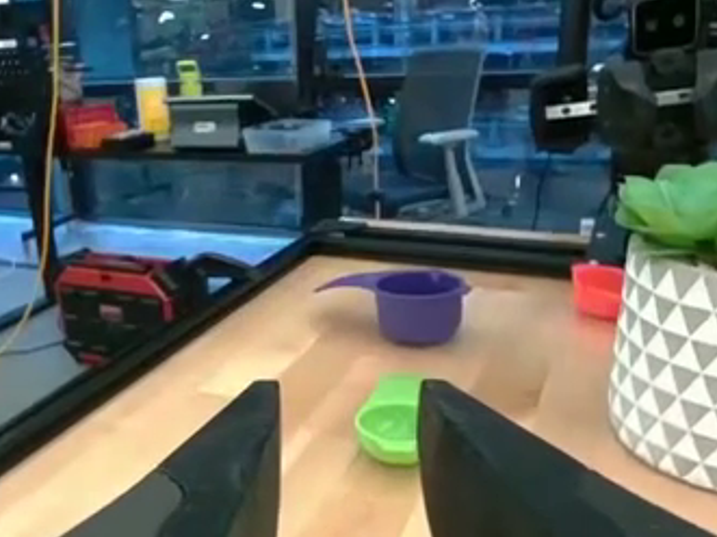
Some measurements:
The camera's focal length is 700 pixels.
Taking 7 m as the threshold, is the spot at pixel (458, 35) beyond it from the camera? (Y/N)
N
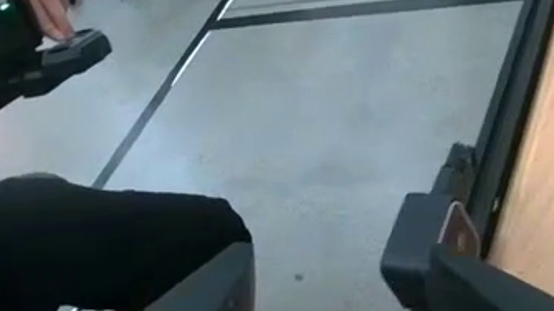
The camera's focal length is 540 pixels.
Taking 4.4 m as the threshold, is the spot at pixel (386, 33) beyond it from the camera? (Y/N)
N
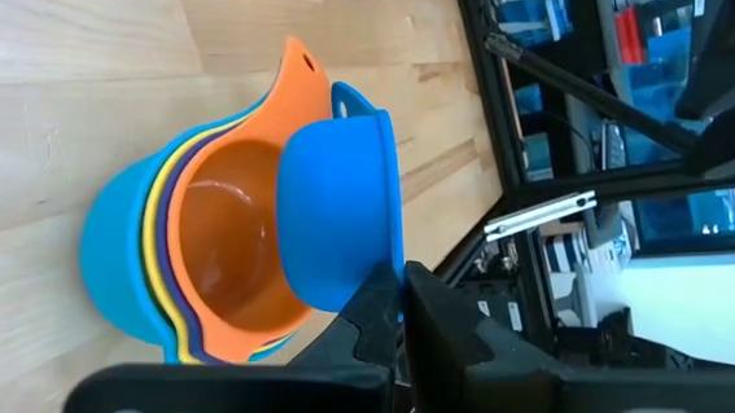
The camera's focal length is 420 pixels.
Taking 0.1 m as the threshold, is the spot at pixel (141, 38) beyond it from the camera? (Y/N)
Y
